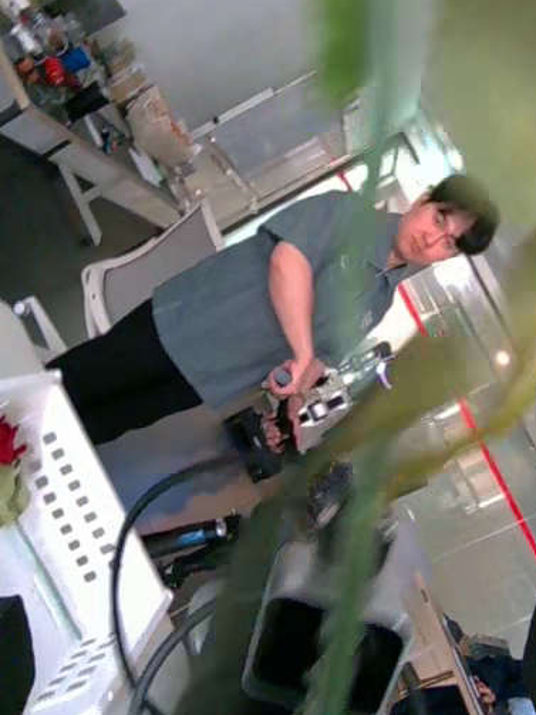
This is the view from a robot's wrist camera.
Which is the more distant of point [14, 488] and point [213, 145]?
point [213, 145]
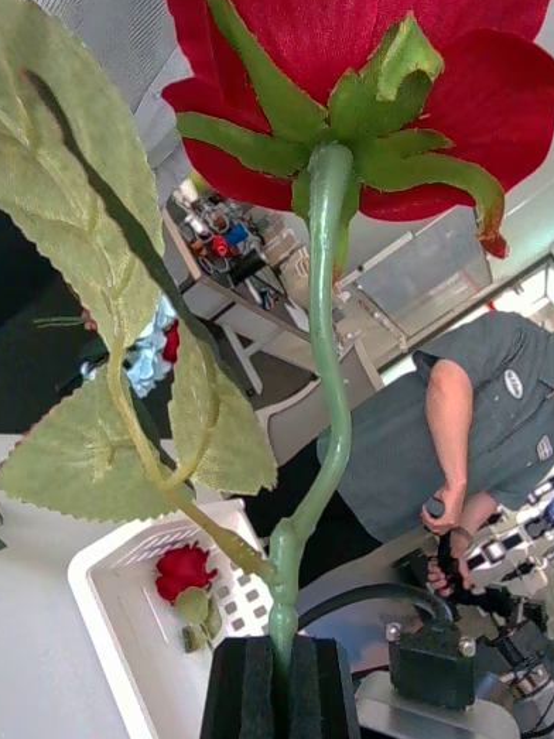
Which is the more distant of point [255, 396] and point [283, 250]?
point [255, 396]
